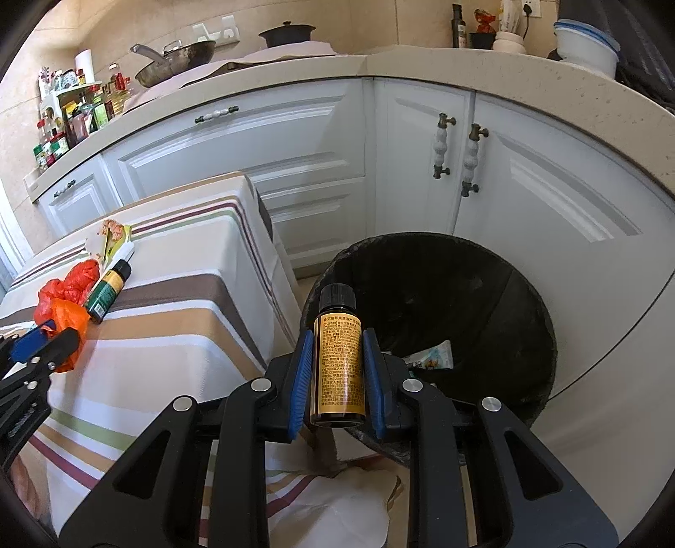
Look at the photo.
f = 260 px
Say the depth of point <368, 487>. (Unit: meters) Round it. 0.28 meters
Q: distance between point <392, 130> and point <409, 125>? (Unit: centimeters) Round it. 9 centimeters
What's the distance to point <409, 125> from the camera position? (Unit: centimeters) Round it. 49 centimeters
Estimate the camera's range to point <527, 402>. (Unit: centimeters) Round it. 18 centimeters
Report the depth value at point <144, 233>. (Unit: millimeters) 265 millimeters
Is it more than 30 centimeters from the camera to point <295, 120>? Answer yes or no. yes
